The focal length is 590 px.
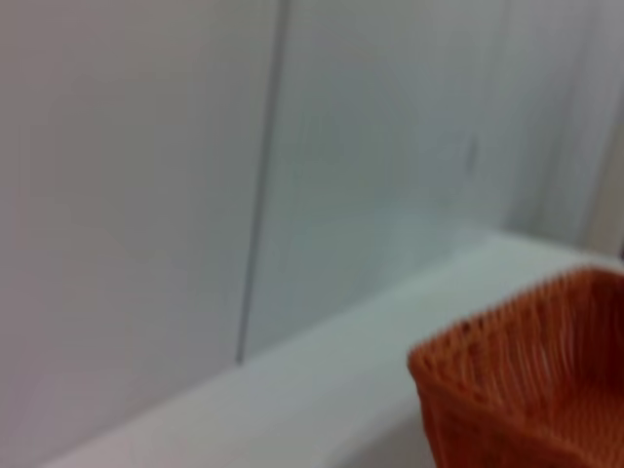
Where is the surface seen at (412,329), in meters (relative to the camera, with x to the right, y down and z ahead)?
(0.115, 0.099, 0.636)

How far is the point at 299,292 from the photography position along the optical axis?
0.589m

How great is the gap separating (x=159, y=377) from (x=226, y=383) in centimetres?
6.5

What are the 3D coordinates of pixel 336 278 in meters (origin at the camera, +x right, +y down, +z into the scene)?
(0.033, 0.045, 0.633)

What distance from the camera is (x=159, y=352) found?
45.5 cm

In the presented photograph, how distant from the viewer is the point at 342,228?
612mm

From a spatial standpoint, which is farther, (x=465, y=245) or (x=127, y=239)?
(x=465, y=245)

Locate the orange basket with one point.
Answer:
(526, 391)

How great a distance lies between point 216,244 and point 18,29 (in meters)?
0.223

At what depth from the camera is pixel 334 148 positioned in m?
0.543

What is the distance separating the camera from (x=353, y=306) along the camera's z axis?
667 millimetres

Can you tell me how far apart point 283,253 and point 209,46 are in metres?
0.219

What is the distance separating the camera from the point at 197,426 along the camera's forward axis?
0.451 m

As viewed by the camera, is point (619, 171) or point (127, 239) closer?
point (127, 239)

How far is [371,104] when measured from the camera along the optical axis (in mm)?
564

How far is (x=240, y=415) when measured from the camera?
1.535 ft

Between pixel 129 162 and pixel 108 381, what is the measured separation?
6.22 inches

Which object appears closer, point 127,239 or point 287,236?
point 127,239
